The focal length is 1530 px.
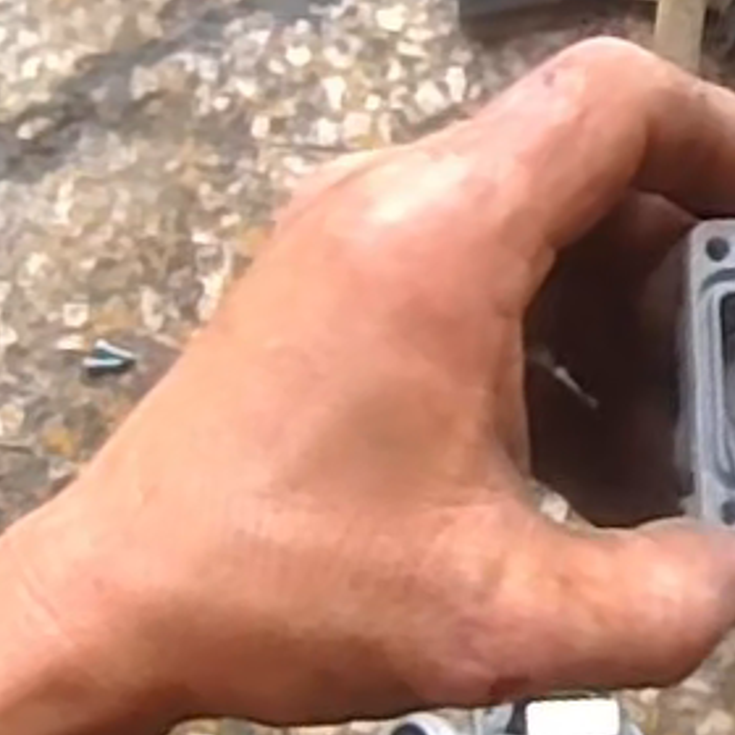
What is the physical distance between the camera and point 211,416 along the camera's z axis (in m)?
0.228

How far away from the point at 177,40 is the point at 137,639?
51.7cm

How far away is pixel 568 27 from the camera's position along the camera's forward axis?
68.7 cm

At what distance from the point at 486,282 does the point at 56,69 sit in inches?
20.44

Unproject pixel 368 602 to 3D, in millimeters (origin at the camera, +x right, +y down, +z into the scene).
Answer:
(0, 34, 218)

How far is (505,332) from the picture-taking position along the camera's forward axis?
0.227m

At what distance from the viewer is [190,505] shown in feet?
0.738

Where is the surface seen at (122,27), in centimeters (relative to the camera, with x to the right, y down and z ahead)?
(-11.1, -15.2, 70.5)

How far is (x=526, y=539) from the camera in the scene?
0.727 feet

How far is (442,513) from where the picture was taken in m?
0.220

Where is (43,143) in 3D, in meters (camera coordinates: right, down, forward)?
(-0.146, -0.100, 0.699)

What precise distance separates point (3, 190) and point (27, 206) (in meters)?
0.013

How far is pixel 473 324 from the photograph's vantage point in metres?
0.224

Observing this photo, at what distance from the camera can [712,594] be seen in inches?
8.98

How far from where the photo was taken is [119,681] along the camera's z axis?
0.744 feet
